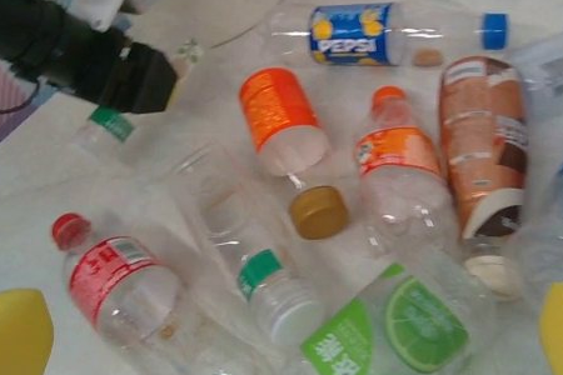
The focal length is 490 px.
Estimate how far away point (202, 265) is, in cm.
38.7
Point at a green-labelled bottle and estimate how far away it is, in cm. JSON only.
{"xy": [403, 331], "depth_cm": 24.8}
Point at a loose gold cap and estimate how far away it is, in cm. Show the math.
Pixel: (319, 211)
Edge pixels: (292, 223), (345, 203)
Size in pixels = √((345 − 292)² + (223 − 203)²) = 57 px
Real size ≈ 3.9 cm
Distance from the camera = focal length × real size ÷ size in pixels = 490 × 3.9 ÷ 57 = 33.5 cm
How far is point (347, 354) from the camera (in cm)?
24.9
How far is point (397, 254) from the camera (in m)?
0.289
